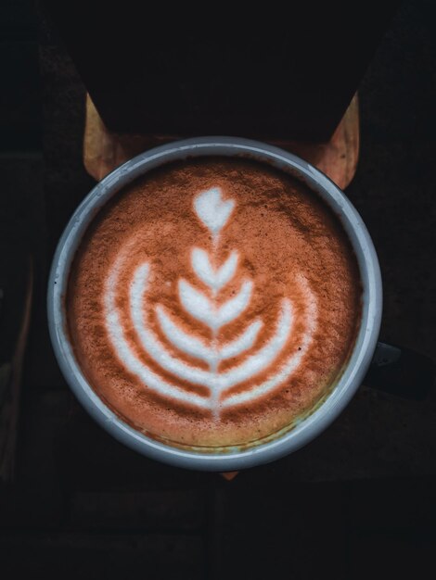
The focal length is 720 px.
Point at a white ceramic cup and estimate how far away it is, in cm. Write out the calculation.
Pixel: (351, 368)
Opposite edges: (89, 195), (345, 404)
Apparent size = √((345 − 89)² + (404 − 195)²) = 330 px
Real size ≈ 9.5 cm
Distance = focal length × real size ÷ apparent size = 720 × 9.5 ÷ 330 = 20.7 cm
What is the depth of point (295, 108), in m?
0.219
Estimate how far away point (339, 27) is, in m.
0.178
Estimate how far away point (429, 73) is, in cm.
26.5
